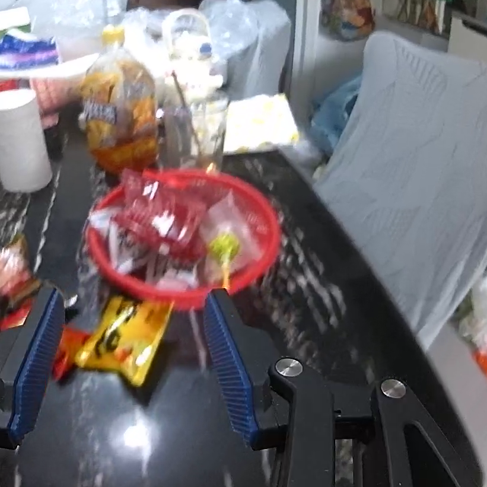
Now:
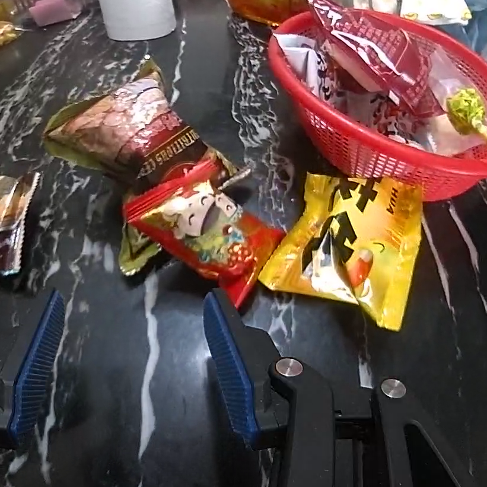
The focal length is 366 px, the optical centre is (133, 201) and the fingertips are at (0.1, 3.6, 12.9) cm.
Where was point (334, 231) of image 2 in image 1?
[108, 335]
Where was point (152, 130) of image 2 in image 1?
[12, 283]
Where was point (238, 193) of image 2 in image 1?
[69, 313]
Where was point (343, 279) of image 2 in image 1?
[114, 359]
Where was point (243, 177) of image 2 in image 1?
[72, 303]
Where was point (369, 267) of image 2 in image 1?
[130, 353]
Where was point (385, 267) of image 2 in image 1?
[141, 352]
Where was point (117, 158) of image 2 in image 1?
out of view
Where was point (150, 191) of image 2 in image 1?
[13, 316]
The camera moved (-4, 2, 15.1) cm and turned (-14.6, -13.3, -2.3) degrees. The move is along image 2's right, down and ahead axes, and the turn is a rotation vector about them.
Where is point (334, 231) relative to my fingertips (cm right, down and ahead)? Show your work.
Match in image 1: (108, 335)
Lens distortion: too large to triangulate
Estimated depth ≈ 13.2 cm
Right of the camera ≈ 8.1 cm
Down from the camera ≈ 1.2 cm
Offset = (right, down, depth) - fingertips = (8.1, 1.2, 13.2) - (0.1, 3.6, 12.9) = (8.0, -2.4, 0.3) cm
Would the fingertips close on that exact spot? no
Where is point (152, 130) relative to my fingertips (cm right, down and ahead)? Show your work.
Match in image 1: (12, 283)
Lens distortion: too large to triangulate
Estimated depth ≈ 16.6 cm
Right of the camera = (x - centre x) · depth / focal length = (152 - 133) · 16.6 / 366 = 0.9 cm
Down from the camera = (y - centre y) · depth / focal length = (130 - 201) · 16.6 / 366 = -3.2 cm
Offset = (right, down, depth) - fingertips = (0.9, -3.2, 16.6) - (0.1, 3.6, 12.9) = (0.8, -6.8, 3.7) cm
Would the fingertips close on that exact spot? no
